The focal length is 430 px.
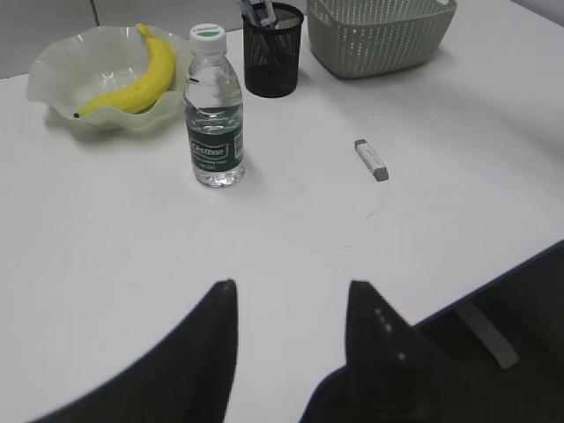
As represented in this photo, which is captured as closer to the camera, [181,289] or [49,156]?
[181,289]

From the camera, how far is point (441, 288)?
1.349ft

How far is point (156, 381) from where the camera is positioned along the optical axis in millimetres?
72

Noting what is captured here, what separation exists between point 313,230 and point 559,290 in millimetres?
869

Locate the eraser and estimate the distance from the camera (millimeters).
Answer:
(370, 159), 519 millimeters

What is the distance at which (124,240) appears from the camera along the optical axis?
1.417 feet

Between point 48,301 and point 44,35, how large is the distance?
408mm

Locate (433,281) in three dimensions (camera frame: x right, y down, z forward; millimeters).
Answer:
(144, 82, 416)

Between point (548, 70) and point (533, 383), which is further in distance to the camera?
point (533, 383)

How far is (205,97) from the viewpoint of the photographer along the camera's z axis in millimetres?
408

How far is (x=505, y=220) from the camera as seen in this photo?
18.67 inches

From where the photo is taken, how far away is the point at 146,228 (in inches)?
17.43

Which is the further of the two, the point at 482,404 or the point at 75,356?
the point at 75,356

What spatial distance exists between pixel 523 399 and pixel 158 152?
100.6 cm

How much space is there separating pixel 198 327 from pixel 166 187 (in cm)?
41.1

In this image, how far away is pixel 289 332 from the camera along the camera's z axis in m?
0.373

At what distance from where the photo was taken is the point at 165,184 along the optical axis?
48.7 cm

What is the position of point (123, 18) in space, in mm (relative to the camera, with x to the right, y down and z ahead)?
(-234, -263, 647)
